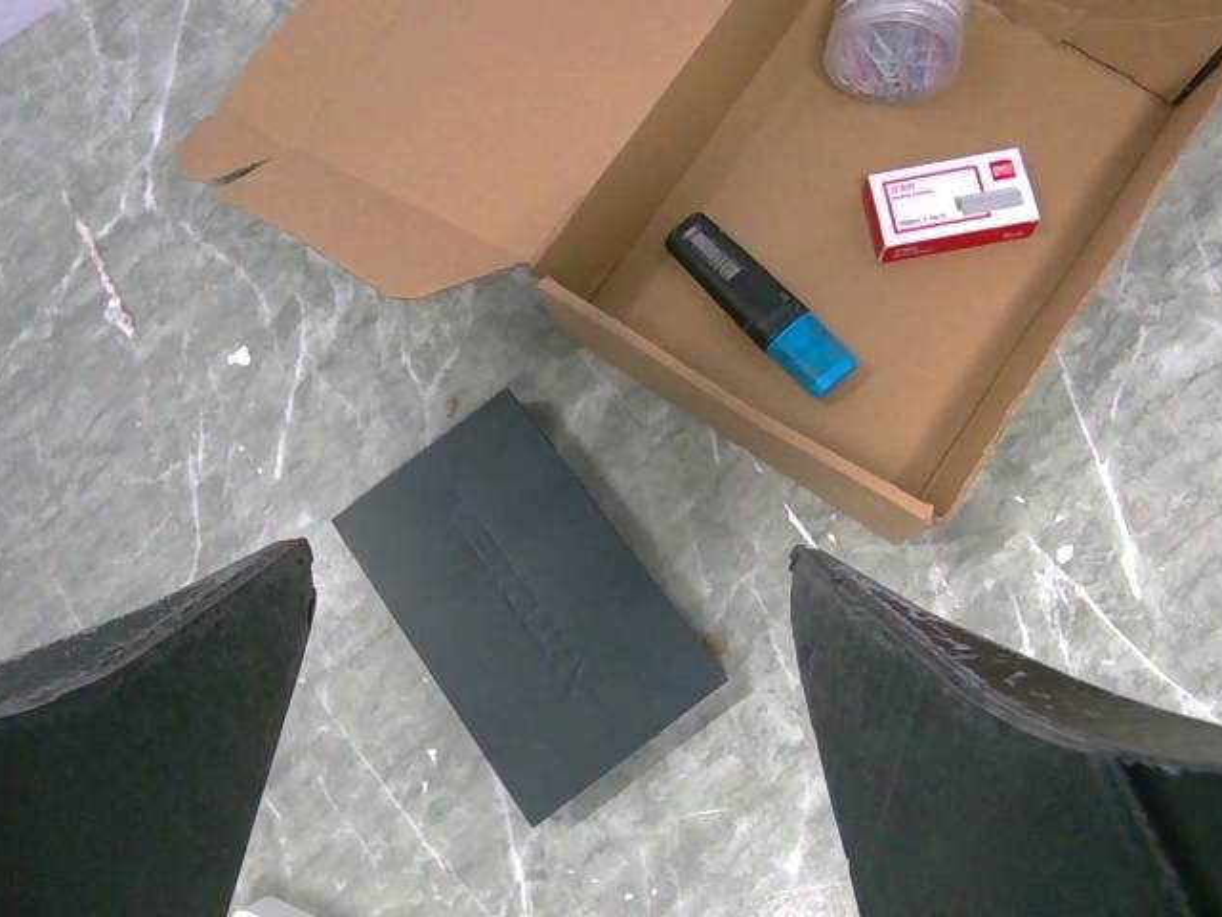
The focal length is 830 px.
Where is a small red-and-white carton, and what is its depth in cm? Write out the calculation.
Pixel: (951, 205)
Edge pixels: (870, 220), (1031, 190)
Apparent size = sqrt((1031 - 870)**2 + (220 - 190)**2) = 164 px
True size ~ 7.2 cm
Distance from the camera = focal length * true size / apparent size = 830 * 7.2 / 164 = 36.4 cm
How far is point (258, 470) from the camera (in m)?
0.407
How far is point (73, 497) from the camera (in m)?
0.418
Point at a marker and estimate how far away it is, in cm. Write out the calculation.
Pixel: (749, 295)
Edge pixels: (680, 224), (838, 383)
Apparent size = sqrt((838 - 680)**2 + (383 - 224)**2) = 224 px
True size ~ 10.5 cm
Distance from the camera = focal length * true size / apparent size = 830 * 10.5 / 224 = 38.9 cm
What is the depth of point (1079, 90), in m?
0.389
